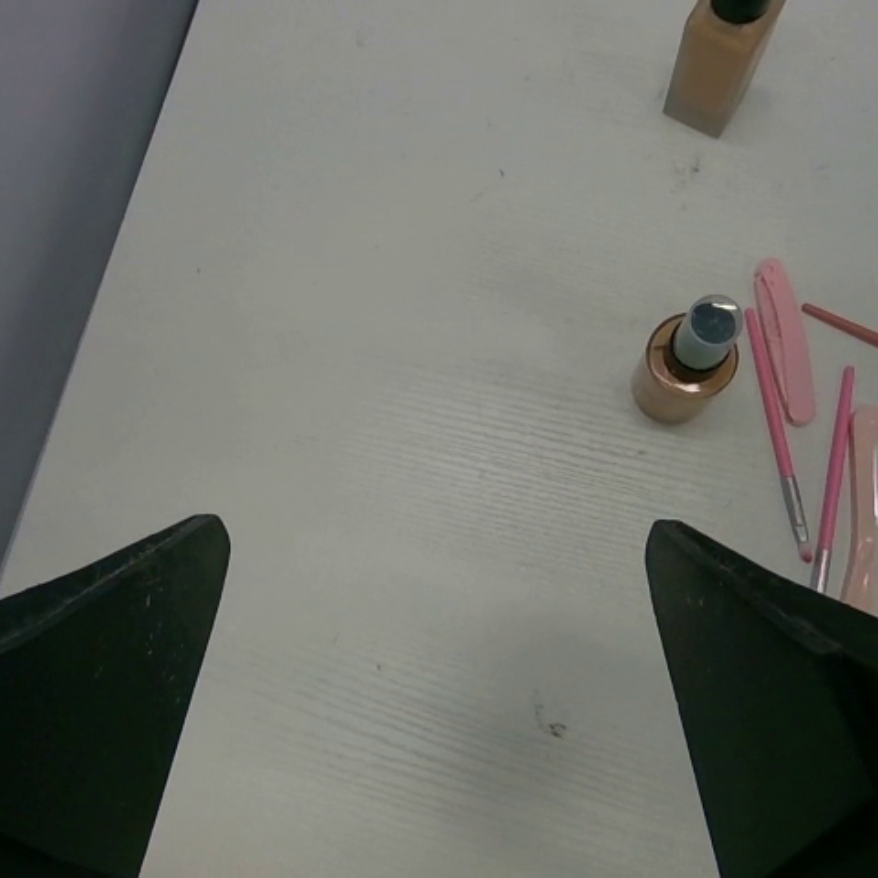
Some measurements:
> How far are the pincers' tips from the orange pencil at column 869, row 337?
26.7 cm
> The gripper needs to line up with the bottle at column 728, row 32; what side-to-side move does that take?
Right by 11.3 cm
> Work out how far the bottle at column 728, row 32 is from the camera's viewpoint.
28.8 cm
